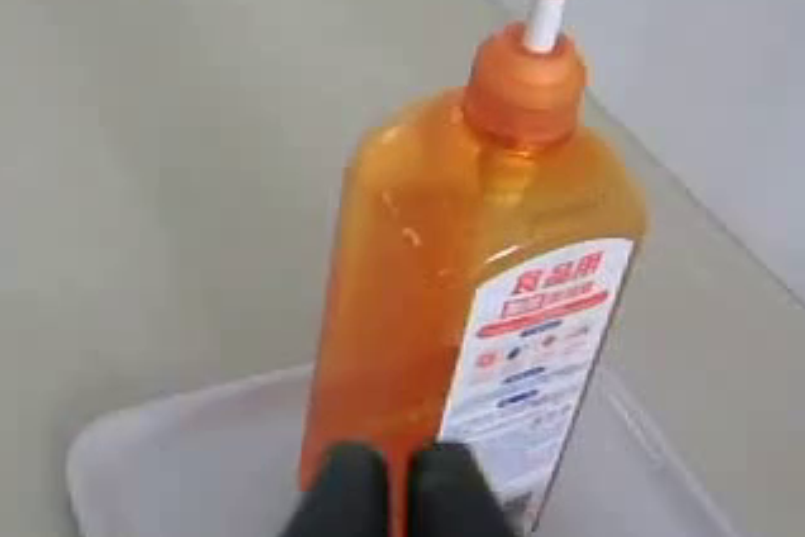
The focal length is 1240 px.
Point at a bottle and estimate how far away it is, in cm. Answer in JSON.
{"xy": [492, 221], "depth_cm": 38.7}
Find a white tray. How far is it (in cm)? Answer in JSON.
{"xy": [183, 487], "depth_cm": 53.2}
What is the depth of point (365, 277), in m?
0.413
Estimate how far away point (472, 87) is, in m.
0.399
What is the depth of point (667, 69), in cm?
75.8
